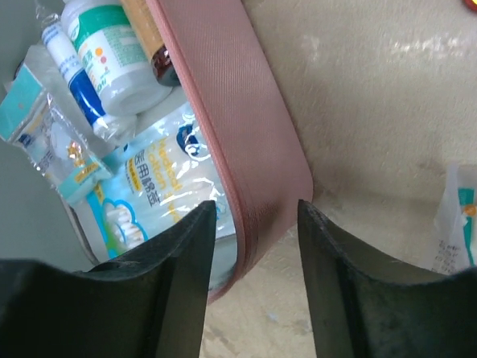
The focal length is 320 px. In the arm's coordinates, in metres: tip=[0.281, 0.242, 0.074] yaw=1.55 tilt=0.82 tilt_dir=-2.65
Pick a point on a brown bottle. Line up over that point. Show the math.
Brown bottle: at (151, 42)
Spot straight below the gripper: (256, 208)
Offset right in the picture ≈ -0.065 m
Offset up in the picture ≈ 0.082 m
Picture right, in the arm's axes = (cos(yaw), sin(yaw)) = (cos(1.55), sin(1.55)) = (0.021, 1.000)
Picture up, in the arm's axes = (-sin(yaw), cos(yaw)) = (-1.000, 0.021)
Move = offset right × picture right + offset up × picture up = -0.065 × (0.021, 1.000) + 0.082 × (-1.000, 0.021) = (-0.083, -0.063) m
Goal = tip + move = (0.281, 0.242) + (-0.083, -0.063) = (0.198, 0.179) m
Length of the move = √((-0.083)² + (-0.063)²) = 0.104 m
Lined up before moving (within 0.02 m)? 0.104 ≥ 0.02, so no
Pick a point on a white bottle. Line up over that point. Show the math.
White bottle: at (94, 20)
Spot straight below the gripper: (256, 208)
Offset right in the picture ≈ -0.109 m
Offset up in the picture ≈ 0.098 m
Picture right, in the arm's axes = (cos(yaw), sin(yaw)) = (cos(1.55), sin(1.55)) = (0.021, 1.000)
Picture up, in the arm's axes = (-sin(yaw), cos(yaw)) = (-1.000, 0.021)
Move = offset right × picture right + offset up × picture up = -0.109 × (0.021, 1.000) + 0.098 × (-1.000, 0.021) = (-0.100, -0.107) m
Goal = tip + move = (0.281, 0.242) + (-0.100, -0.107) = (0.181, 0.135) m
Length of the move = √((-0.100)² + (-0.107)²) = 0.146 m
Lined up before moving (within 0.02 m)? 0.146 ≥ 0.02, so no
